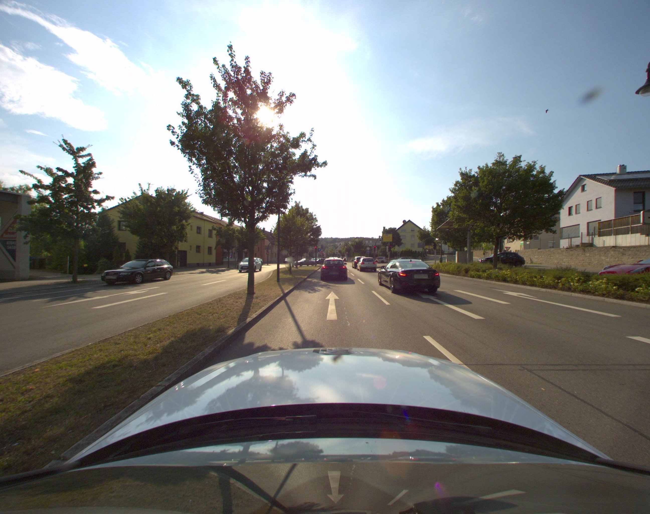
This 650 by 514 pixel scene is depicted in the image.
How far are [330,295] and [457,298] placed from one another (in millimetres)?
4567

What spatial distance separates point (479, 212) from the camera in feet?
53.0

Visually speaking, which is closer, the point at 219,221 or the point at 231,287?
the point at 231,287

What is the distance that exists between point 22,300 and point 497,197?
2289cm

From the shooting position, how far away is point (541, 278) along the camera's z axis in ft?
36.3

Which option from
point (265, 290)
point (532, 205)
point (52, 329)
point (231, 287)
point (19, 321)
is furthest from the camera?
point (532, 205)

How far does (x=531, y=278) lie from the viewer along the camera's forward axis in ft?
36.7

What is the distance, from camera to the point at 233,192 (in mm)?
6820

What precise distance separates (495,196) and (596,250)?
2095cm

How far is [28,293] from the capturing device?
34.9 feet

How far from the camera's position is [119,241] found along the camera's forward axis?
3024 centimetres

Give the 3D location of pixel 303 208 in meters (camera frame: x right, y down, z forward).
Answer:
(-3.10, -5.51, 29.06)

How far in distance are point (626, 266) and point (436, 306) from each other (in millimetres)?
9251

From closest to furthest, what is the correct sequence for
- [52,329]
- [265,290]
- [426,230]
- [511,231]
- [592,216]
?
1. [52,329]
2. [265,290]
3. [511,231]
4. [592,216]
5. [426,230]

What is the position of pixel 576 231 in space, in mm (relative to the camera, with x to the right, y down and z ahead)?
(35829, -3503, 35355)

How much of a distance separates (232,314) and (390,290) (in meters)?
7.29

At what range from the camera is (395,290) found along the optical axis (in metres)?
9.83

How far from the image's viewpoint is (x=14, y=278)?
15.0m

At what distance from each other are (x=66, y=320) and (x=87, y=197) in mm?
12442

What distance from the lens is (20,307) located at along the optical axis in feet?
25.3

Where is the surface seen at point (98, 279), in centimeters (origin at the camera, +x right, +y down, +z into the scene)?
(-1607, 164, 1694)

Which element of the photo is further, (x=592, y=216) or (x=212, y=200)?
(x=592, y=216)

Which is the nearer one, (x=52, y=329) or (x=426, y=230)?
(x=52, y=329)
